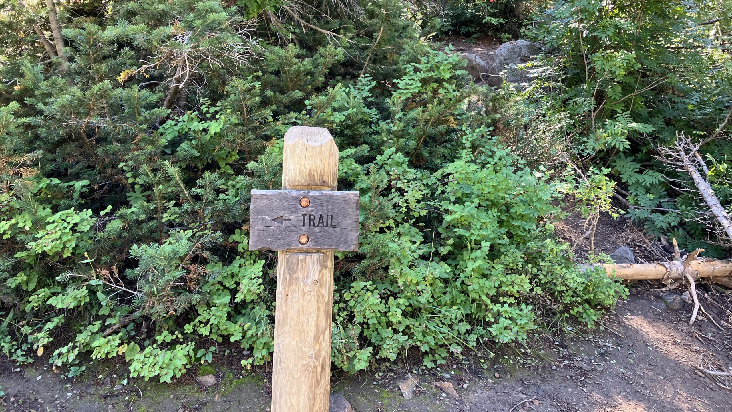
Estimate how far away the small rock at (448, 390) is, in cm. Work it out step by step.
Edge pixels: (433, 381), (458, 398)
Real size ≈ 22.1 cm
Apparent size = √((458 − 433)² + (398 − 381)²) = 30 px
Focal length ≈ 400 px
Depth = focal length × real size ÷ apparent size = 400 × 22.1 ÷ 30 = 294.7 cm
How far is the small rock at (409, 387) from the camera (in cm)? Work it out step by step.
Edge pixels: (400, 389), (418, 380)
Real size ≈ 15.2 cm
Apparent size = √((418 − 400)² + (389 − 380)²) = 20 px
Depth = focal length × real size ÷ apparent size = 400 × 15.2 ÷ 20 = 304.0 cm
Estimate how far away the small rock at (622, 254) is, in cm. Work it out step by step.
Edge pixels: (610, 255), (633, 255)
Real size ≈ 28.9 cm
Apparent size = 633 − 610 = 23 px
Depth = focal length × real size ÷ apparent size = 400 × 28.9 ÷ 23 = 502.6 cm
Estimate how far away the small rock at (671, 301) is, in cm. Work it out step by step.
Edge pixels: (663, 301), (683, 301)
Real size ≈ 21.7 cm
Apparent size = 683 − 663 = 20 px
Depth = focal length × real size ÷ apparent size = 400 × 21.7 ÷ 20 = 434.0 cm
